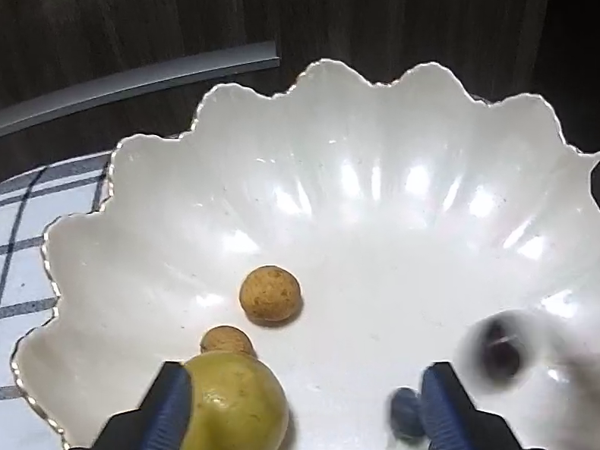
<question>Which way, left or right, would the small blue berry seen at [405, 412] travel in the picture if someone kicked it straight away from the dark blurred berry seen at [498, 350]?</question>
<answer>left</answer>
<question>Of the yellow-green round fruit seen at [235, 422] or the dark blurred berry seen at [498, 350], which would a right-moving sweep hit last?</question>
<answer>the dark blurred berry</answer>
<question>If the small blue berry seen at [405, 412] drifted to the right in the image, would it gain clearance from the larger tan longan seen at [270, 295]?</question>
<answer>yes</answer>
